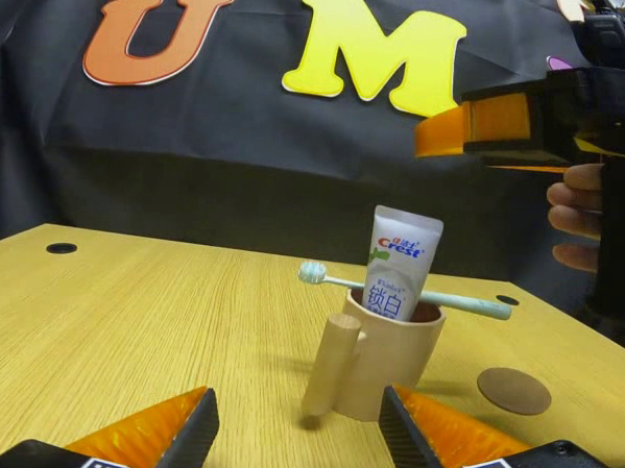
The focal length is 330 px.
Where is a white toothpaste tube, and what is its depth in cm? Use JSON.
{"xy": [405, 240], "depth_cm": 17.7}
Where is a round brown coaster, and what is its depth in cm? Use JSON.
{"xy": [506, 386], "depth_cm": 26.4}
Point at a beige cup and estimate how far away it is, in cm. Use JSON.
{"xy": [373, 362], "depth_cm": 18.9}
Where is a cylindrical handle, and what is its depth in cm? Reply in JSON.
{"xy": [339, 325], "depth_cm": 16.8}
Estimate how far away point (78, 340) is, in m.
0.224
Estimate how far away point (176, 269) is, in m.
0.425
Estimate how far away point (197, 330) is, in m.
0.288
